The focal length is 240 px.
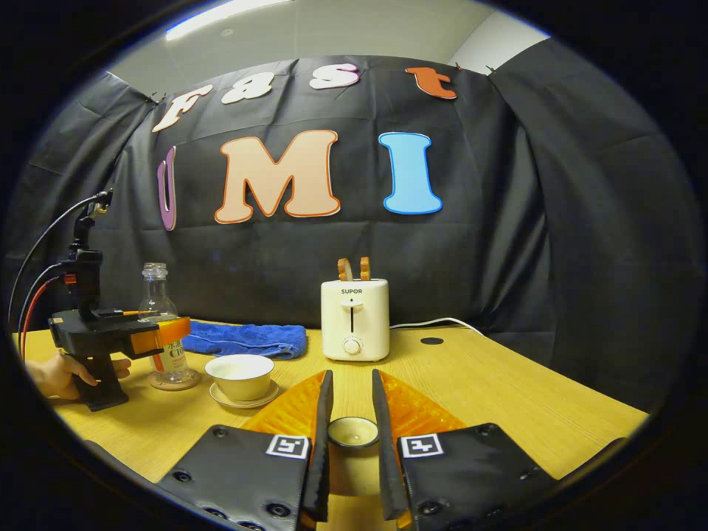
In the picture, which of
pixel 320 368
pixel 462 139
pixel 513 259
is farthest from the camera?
pixel 462 139

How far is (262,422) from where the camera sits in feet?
0.235

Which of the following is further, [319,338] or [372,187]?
[372,187]

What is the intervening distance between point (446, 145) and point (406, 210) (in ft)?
0.995

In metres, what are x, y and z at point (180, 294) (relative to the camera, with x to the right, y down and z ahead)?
(-0.623, 0.113, 0.670)

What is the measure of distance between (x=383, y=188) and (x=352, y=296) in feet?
1.288

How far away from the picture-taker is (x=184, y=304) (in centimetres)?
67.6

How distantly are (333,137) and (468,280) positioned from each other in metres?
0.635

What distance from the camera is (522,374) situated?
0.266 meters

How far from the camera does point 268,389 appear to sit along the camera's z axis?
25.3 cm

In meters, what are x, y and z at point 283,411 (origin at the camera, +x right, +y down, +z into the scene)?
(-0.032, 0.075, 0.084)

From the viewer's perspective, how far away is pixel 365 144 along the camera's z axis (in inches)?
25.01

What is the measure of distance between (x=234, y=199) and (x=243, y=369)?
0.572m

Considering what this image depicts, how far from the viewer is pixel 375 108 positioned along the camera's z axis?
63.9cm

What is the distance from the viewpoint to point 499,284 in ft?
1.934

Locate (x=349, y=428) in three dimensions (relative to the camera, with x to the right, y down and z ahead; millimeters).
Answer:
(-2, 88, 87)

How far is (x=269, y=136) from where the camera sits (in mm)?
636

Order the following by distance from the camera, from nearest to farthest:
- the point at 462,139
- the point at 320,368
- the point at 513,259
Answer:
the point at 320,368
the point at 513,259
the point at 462,139

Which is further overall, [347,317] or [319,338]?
[319,338]

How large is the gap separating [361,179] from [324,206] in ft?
0.450

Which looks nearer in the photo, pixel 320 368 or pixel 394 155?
pixel 320 368

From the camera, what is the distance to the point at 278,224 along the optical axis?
0.640m

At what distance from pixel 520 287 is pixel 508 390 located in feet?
1.465
